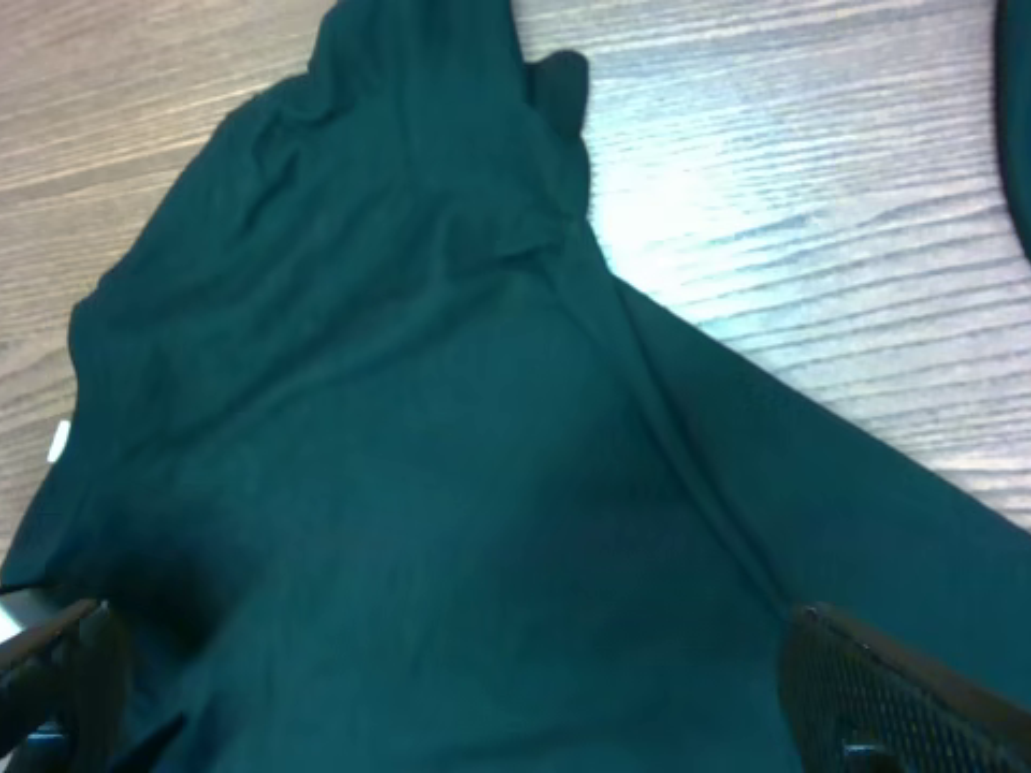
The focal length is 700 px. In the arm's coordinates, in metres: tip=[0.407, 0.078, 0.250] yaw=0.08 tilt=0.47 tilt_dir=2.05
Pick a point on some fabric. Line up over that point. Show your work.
Fabric: at (454, 516)
Going straight down, the gripper lands at: (553, 456)
Gap right in the image ~ -0.050 m
Gap up in the image ~ -0.031 m
Image right, in the arm's axes = (cos(yaw), sin(yaw)) = (cos(0.08), sin(0.08)) = (0.997, 0.080)
Image up, in the arm's axes = (-sin(yaw), cos(yaw)) = (-0.080, 0.997)
Move = gap right * image right + gap up * image up = -0.050 * (0.997, 0.080) + (-0.031) * (-0.080, 0.997) = (-0.047, -0.035) m
New position = tip + move = (0.407, 0.078) + (-0.047, -0.035) = (0.360, 0.043) m
Length of the move = sqrt((-0.047)**2 + (-0.035)**2) = 0.059 m
Lined up to begin with (within 0.02 m)? 0.059 >= 0.02, so no
